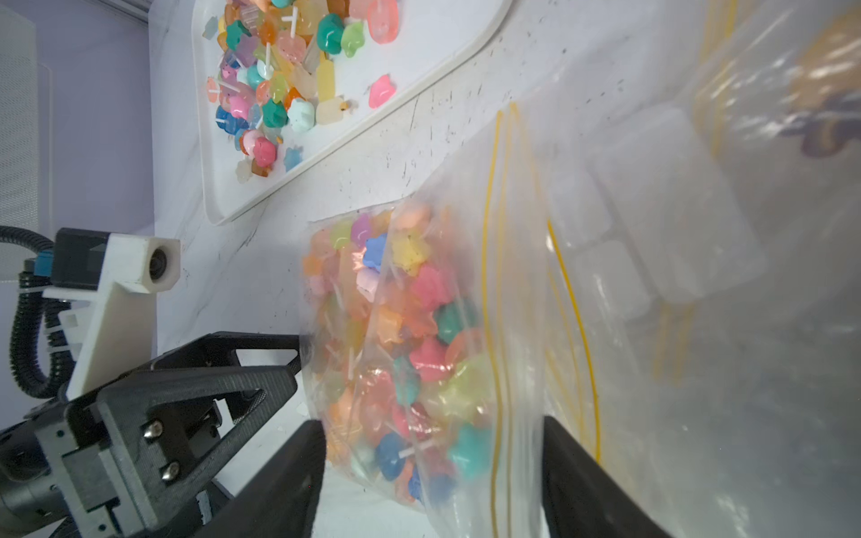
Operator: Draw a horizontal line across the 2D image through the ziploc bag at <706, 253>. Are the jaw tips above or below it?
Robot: Below.
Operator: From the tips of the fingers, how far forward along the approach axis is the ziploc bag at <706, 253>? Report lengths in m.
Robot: 0.034 metres.
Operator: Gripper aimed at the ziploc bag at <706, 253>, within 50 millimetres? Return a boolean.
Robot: False
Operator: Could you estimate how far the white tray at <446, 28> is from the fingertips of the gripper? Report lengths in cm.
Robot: 18.4 centimetres.
